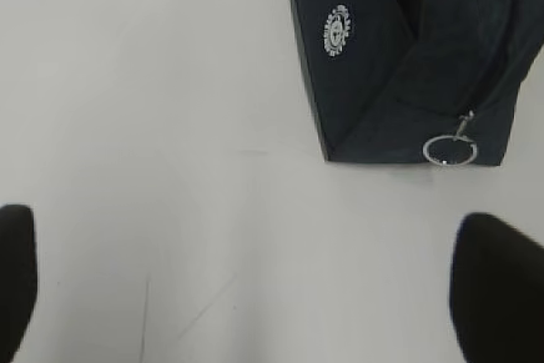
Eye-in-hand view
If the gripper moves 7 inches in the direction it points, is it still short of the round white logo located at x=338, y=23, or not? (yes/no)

Yes.

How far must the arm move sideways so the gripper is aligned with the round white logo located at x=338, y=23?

Best guess: 63 millimetres to the right.

